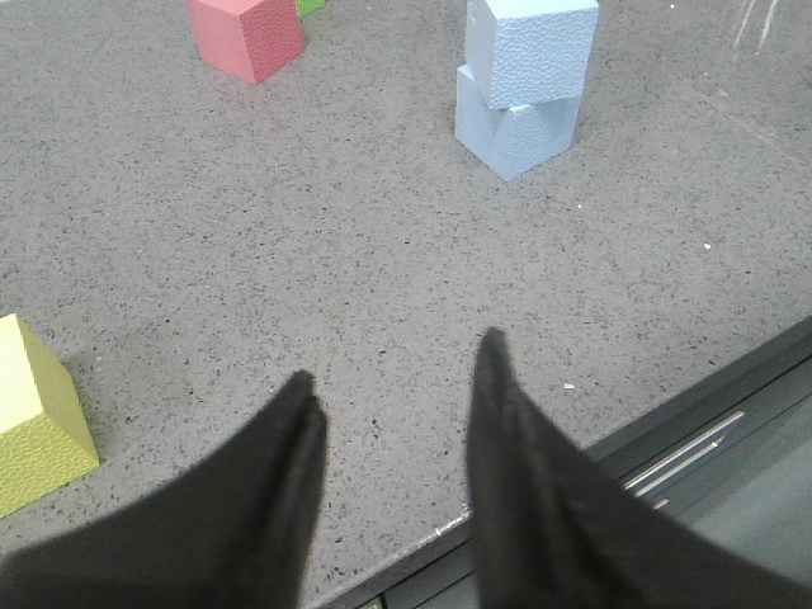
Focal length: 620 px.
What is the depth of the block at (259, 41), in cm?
49.5
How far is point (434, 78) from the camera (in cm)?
50.7
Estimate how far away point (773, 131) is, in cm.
45.5
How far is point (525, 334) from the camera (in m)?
0.354
